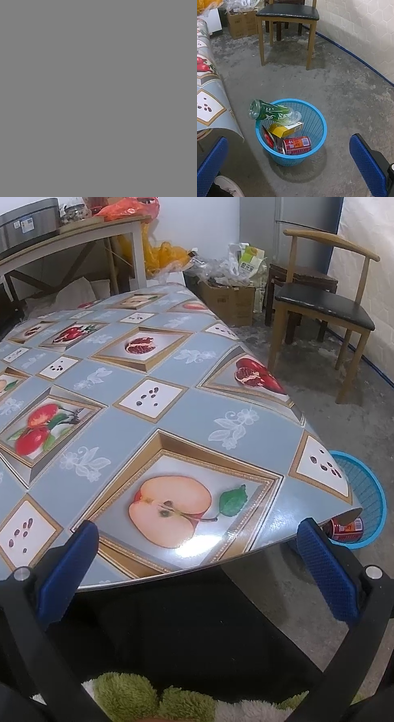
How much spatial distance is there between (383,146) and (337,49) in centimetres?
102.8

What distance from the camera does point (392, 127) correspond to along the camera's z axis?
2.628ft

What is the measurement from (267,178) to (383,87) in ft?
3.475

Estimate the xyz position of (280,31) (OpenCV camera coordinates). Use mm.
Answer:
(-144, -662, 1376)

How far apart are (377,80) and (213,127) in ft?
4.053

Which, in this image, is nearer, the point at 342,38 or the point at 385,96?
the point at 385,96

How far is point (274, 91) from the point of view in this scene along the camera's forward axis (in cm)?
94.8

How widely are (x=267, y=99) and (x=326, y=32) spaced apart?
1.069 metres

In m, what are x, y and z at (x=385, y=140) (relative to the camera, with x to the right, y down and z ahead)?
(0.522, 0.241, 0.738)

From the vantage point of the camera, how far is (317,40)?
1.513 m

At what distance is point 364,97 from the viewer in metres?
0.964

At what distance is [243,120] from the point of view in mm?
779

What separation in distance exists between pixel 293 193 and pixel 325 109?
505 mm

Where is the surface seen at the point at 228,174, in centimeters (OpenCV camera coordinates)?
(-29.4, 34.6, 56.4)

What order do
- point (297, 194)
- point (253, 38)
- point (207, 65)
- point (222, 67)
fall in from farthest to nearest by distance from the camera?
1. point (253, 38)
2. point (222, 67)
3. point (297, 194)
4. point (207, 65)

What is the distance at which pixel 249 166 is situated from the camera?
23.85 inches

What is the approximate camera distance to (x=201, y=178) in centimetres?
6.2

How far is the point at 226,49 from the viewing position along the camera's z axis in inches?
50.52

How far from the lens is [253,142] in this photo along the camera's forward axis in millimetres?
694

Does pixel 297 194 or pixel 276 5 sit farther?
pixel 276 5

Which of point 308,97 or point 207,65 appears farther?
point 308,97

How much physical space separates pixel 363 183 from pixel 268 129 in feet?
1.660

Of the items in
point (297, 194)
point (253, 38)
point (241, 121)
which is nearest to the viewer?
point (297, 194)
